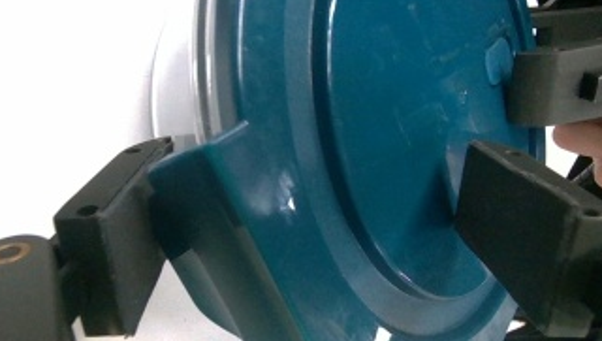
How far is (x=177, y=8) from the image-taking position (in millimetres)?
140

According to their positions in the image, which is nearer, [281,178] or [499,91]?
[281,178]

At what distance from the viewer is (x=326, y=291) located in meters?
0.073

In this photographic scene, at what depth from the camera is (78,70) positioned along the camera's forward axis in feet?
0.386

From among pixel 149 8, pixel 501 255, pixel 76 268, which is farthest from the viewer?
pixel 149 8

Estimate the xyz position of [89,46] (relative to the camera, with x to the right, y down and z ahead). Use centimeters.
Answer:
(-6.3, -3.7, 12.1)

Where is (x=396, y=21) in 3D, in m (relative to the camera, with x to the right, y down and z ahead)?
(0.021, -0.033, 0.091)

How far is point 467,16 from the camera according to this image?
113mm

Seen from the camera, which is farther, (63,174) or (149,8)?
(149,8)

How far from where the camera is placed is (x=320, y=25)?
3.02 inches

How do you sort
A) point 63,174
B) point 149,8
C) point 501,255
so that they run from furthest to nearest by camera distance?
point 149,8 > point 63,174 > point 501,255

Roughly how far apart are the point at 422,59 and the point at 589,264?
5.5 cm

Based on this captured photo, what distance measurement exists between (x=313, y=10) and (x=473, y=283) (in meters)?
0.082

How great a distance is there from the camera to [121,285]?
70mm

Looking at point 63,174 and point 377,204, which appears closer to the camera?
point 377,204

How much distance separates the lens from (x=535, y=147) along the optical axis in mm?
155

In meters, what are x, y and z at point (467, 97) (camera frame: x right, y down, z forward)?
(0.045, -0.020, 0.112)

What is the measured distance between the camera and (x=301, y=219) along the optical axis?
0.071m

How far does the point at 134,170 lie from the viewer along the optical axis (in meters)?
0.082

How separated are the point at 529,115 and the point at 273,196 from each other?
104 millimetres

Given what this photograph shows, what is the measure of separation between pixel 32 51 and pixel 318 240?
0.097 meters

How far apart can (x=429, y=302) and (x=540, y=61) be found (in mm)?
83

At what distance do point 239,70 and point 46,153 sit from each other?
75 mm
